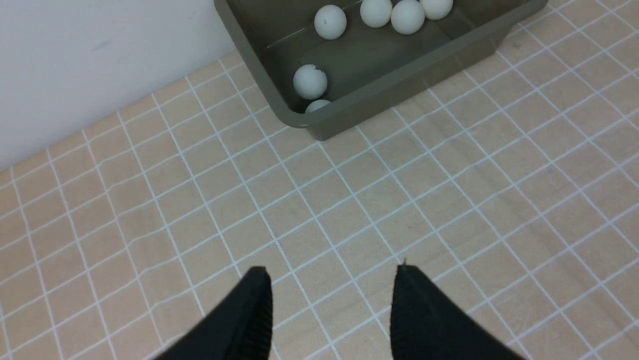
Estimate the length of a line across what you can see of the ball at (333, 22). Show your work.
Real size ≈ 4.0 cm
Endpoints: (314, 22), (346, 22)
Apparent size = 346 - 314 = 32 px
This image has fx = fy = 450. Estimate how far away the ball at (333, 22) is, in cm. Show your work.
Distance = focal length × real size / apparent size = 450 × 4.0 / 32 = 56.2 cm
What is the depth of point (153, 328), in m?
0.447
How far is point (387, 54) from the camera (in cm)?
55.4
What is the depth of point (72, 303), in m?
0.469
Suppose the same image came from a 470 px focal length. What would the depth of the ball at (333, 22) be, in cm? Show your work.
Distance = focal length × real size / apparent size = 470 × 4.0 / 32 = 58.8 cm
